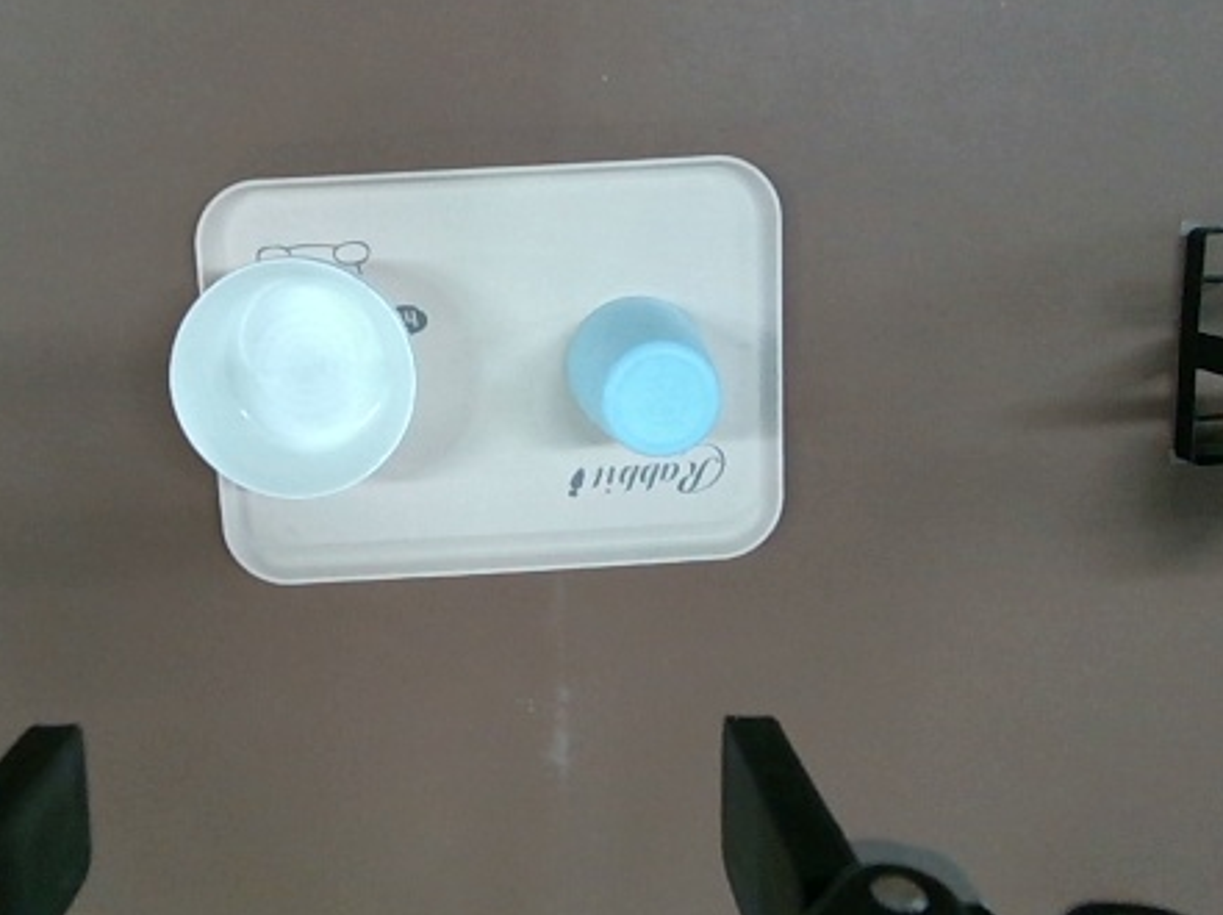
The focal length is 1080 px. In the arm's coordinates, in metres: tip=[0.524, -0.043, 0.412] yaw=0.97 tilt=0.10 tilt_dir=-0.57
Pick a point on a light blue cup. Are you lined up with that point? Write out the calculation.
Light blue cup: pixel (644, 384)
Spot straight below the gripper: (455, 305)
Gap right in the picture ≈ 0.086 m
Gap up in the picture ≈ -0.022 m
Picture right, in the arm's axes = (cos(yaw), sin(yaw)) = (cos(0.97), sin(0.97)) = (0.565, 0.825)
Picture up, in the arm's axes = (-sin(yaw), cos(yaw)) = (-0.825, 0.565)
Move = gap right × picture right + gap up × picture up = 0.086 × (0.565, 0.825) + (-0.022) × (-0.825, 0.565) = (0.067, 0.059) m
Goal = tip + move = (0.524, -0.043) + (0.067, 0.059) = (0.591, 0.016) m
Distance to move = √(0.067² + 0.059²) = 0.089 m
Lined up (within 0.02 m)? 0.089 ≥ 0.02, so no
